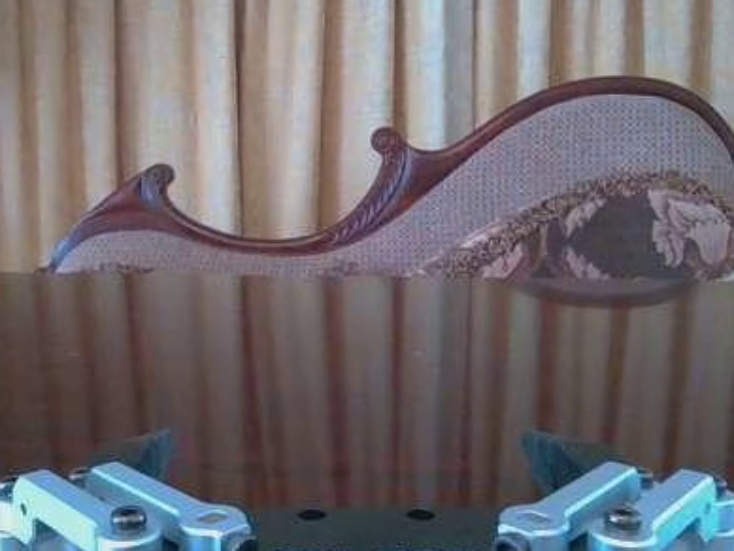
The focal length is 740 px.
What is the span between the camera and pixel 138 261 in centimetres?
170.8

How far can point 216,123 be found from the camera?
7.456ft

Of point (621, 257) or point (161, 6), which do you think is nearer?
point (621, 257)

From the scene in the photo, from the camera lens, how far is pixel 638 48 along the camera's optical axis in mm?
2220

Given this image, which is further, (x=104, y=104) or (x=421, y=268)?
(x=104, y=104)

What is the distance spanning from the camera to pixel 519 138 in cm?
171.1

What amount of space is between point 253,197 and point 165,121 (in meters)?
0.37

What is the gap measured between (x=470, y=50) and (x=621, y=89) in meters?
0.68

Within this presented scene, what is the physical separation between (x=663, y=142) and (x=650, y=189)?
24.1 cm

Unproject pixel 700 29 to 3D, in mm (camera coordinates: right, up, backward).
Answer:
(961, 713, -2194)

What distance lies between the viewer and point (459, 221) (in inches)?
66.59

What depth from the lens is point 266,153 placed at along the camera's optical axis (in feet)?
7.63

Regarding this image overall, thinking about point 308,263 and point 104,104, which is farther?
point 104,104

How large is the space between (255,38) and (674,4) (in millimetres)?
1235

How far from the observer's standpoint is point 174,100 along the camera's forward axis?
230.5cm

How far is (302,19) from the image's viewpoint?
2.23m

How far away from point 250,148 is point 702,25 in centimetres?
137.8

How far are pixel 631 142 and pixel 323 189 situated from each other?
0.97 m

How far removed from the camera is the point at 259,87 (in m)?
2.29

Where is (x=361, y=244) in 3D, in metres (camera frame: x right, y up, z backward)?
(-0.016, 0.075, -1.762)

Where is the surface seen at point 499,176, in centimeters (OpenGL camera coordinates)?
(29.5, 22.5, -169.6)
